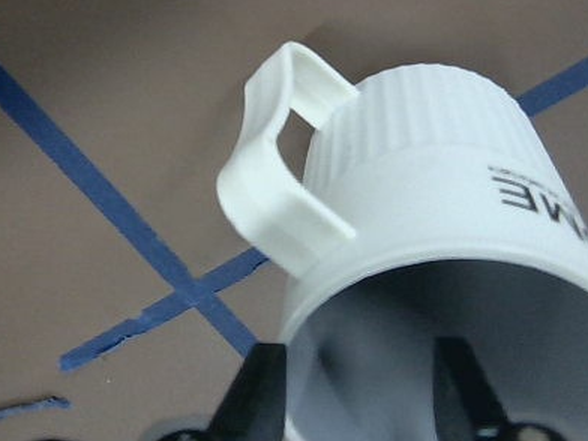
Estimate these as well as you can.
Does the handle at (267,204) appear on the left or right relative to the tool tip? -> Left.
